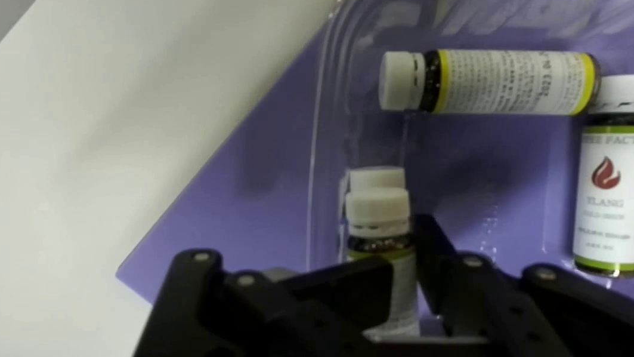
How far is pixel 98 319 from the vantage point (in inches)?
7.63

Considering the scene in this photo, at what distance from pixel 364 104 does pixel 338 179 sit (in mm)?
34

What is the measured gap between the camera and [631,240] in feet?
0.584

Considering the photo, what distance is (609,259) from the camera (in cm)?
18.1

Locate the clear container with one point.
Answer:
[324, 156]

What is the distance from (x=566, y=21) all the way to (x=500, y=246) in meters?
0.099

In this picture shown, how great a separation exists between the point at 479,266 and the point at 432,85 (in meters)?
0.072

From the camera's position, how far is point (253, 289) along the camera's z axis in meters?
0.109

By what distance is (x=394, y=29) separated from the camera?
184 millimetres

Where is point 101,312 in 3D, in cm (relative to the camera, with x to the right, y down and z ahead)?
(-9.6, 6.0, 19.4)

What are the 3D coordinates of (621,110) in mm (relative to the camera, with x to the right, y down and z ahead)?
(120, -27, 173)

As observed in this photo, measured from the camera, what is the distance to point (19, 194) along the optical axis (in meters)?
0.187

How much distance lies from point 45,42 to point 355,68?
5.01 inches

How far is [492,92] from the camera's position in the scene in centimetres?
16.5

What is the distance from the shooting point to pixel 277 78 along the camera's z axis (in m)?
0.185
